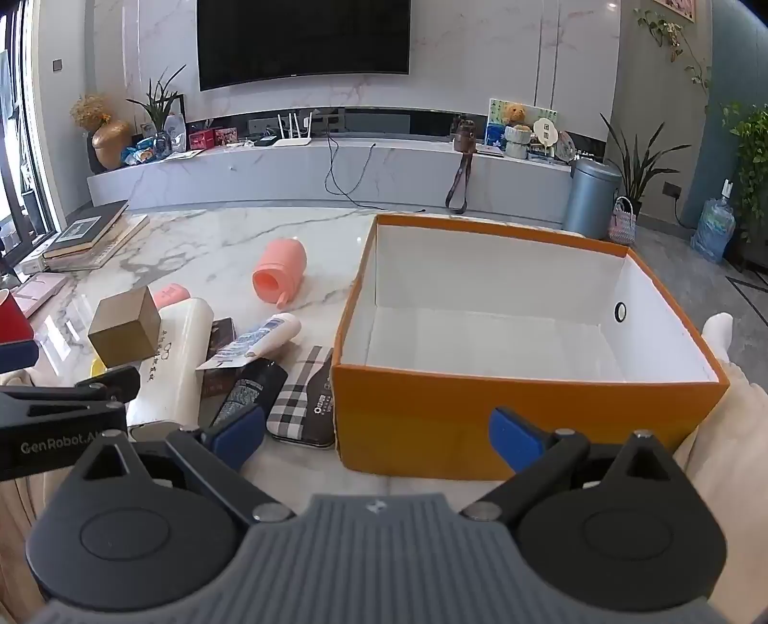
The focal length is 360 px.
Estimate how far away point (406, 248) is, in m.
0.37
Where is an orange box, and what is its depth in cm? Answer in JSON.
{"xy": [465, 317], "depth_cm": 41.0}
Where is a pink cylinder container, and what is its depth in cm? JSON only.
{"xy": [278, 274], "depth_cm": 40.1}
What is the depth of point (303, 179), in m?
1.76
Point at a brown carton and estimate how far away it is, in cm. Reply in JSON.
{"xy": [124, 332], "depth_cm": 25.7}
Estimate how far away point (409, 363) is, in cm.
35.5
